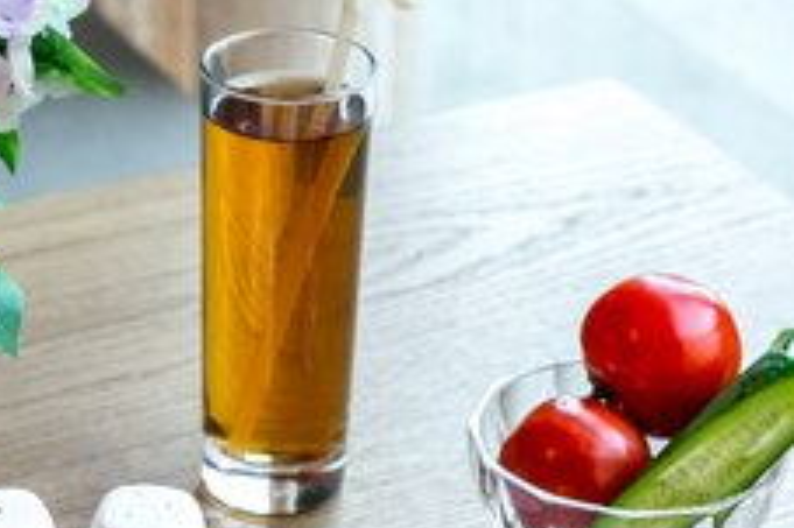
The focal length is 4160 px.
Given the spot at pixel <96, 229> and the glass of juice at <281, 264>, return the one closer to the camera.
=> The glass of juice at <281, 264> is closer to the camera.
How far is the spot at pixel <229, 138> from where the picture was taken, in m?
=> Roughly 1.392 meters.
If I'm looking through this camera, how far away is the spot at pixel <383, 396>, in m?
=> I'd say 1.533 meters.
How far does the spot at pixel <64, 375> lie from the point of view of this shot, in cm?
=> 155.5 centimeters, roughly.
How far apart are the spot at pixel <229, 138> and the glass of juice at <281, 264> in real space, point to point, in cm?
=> Looks like 4.8 centimeters.
